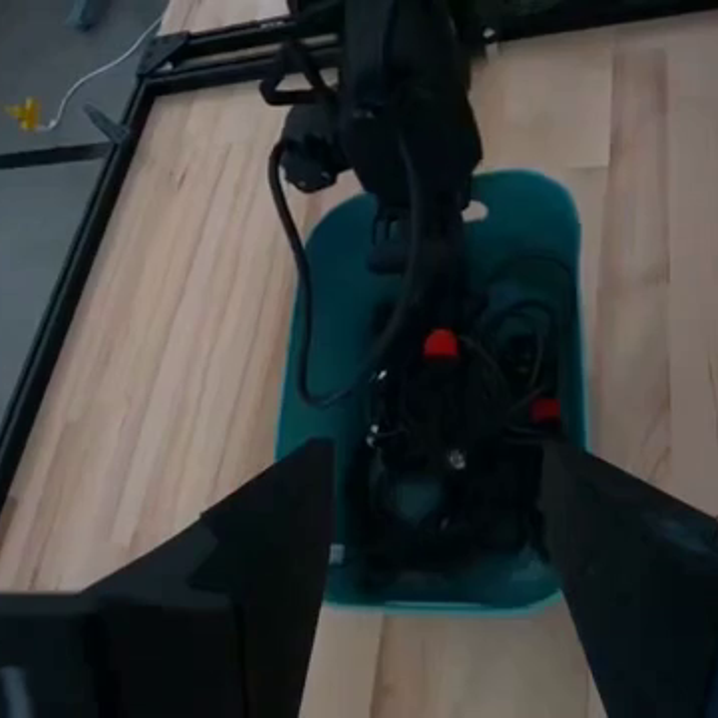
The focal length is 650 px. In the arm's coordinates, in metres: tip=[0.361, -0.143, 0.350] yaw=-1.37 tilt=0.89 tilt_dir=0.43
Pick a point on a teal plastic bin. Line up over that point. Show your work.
Teal plastic bin: pixel (485, 589)
Spot straight below the gripper: (562, 661)
Offset right in the picture ≈ -0.038 m
Offset up in the picture ≈ 0.037 m
Picture right, in the arm's axes = (cos(yaw), sin(yaw)) = (cos(-1.37), sin(-1.37)) = (0.199, -0.980)
Picture up, in the arm's axes = (-sin(yaw), cos(yaw)) = (0.980, 0.199)
Move = offset right × picture right + offset up × picture up = -0.038 × (0.199, -0.980) + 0.037 × (0.980, 0.199) = (0.029, 0.045) m
Goal = tip + move = (0.361, -0.143) + (0.029, 0.045) = (0.390, -0.098) m
Length of the move = √(0.029² + 0.045²) = 0.054 m
Lined up before the move (within 0.02 m)? 0.054 ≥ 0.02, so no
